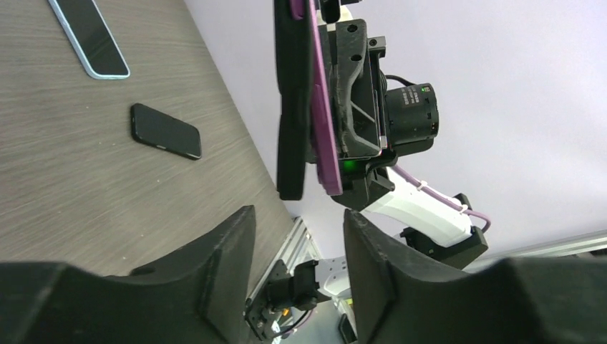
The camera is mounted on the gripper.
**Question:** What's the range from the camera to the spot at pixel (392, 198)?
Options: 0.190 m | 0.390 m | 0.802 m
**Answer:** 0.390 m

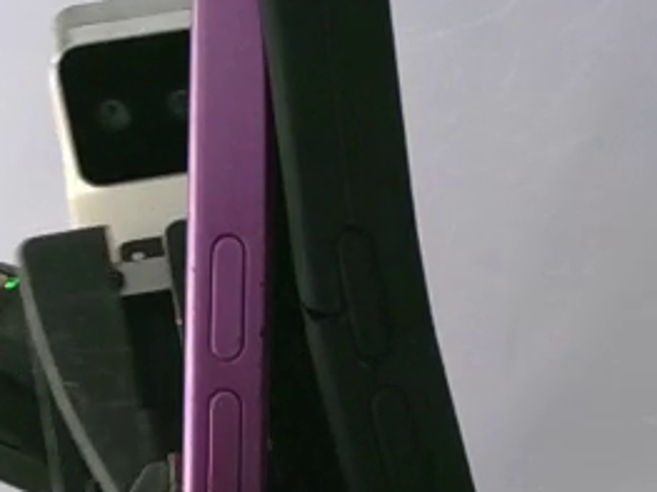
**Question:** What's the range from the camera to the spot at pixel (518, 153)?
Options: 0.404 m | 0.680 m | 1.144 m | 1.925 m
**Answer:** 0.680 m

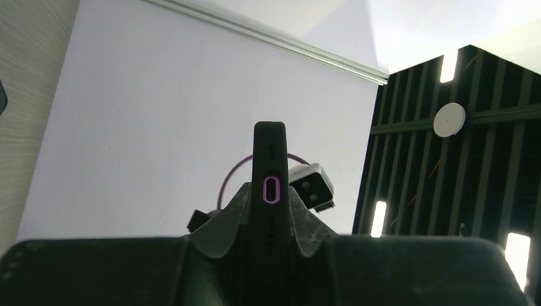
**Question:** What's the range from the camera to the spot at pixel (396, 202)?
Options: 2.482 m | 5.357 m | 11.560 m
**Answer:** 2.482 m

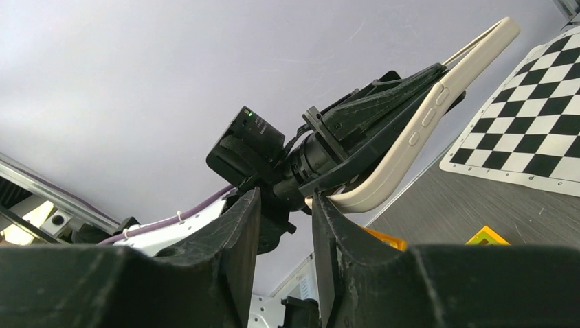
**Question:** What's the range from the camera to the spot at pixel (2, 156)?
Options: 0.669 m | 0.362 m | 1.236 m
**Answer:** 0.669 m

